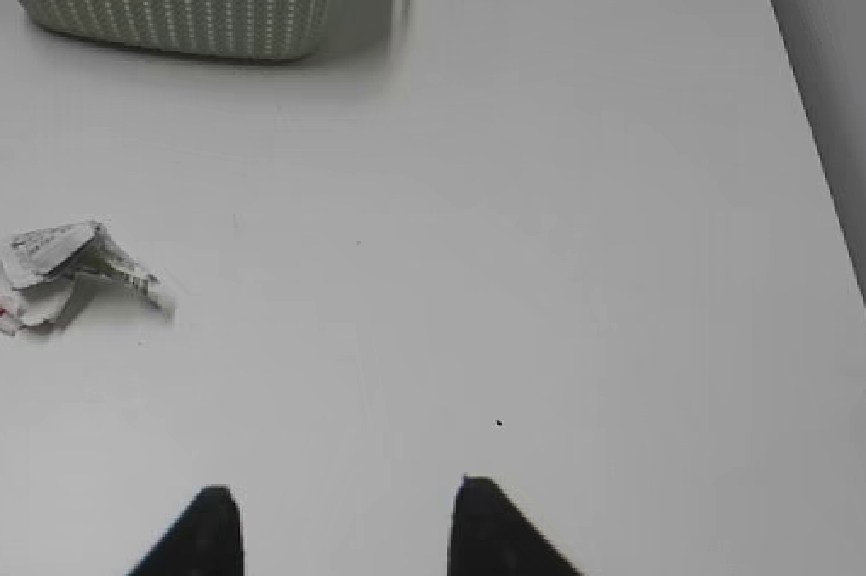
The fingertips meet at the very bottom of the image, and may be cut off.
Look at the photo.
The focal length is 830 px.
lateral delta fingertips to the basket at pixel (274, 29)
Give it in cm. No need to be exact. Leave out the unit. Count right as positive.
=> -3
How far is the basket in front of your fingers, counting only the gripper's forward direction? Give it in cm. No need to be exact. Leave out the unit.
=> 38
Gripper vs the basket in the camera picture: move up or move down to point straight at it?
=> up
